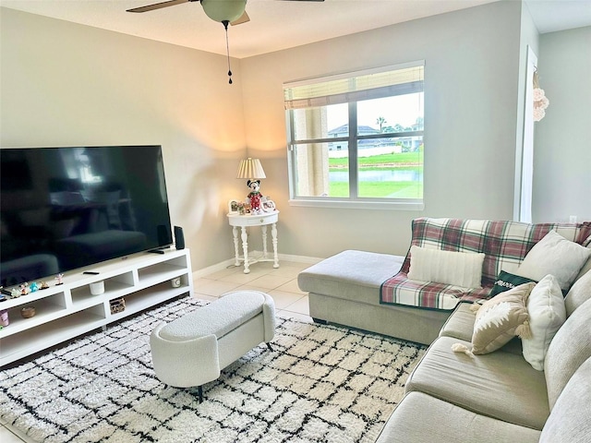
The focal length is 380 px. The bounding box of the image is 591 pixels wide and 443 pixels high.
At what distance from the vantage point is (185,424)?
1.96 meters

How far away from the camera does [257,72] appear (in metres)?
4.76

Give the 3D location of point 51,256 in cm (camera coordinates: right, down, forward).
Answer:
(-188, 27, 294)

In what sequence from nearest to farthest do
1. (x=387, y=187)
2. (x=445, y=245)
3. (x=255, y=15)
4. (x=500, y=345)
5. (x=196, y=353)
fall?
(x=500, y=345)
(x=196, y=353)
(x=445, y=245)
(x=255, y=15)
(x=387, y=187)

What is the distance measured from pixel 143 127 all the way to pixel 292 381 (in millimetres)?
2853

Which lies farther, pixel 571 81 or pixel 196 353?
pixel 571 81

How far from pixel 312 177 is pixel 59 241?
277 cm

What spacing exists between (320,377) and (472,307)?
98 cm

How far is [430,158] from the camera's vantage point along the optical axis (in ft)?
12.5

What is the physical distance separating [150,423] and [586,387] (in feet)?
6.25

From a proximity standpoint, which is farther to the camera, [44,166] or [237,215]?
[237,215]

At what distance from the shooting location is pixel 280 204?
194 inches

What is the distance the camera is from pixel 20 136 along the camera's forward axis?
2936mm

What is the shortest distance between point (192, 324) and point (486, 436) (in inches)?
61.2

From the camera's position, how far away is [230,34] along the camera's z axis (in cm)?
378

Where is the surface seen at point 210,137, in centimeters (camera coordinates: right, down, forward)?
(-101, -99, 451)

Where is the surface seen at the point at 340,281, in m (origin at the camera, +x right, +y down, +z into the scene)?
(0.33, 0.44, 2.82)

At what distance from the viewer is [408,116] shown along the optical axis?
3916 millimetres

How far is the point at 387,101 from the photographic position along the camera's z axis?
4.02 metres

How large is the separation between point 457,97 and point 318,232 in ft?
6.91

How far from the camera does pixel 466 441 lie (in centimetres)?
125

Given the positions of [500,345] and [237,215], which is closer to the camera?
[500,345]

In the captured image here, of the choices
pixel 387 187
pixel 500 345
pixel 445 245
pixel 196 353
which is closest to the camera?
pixel 500 345
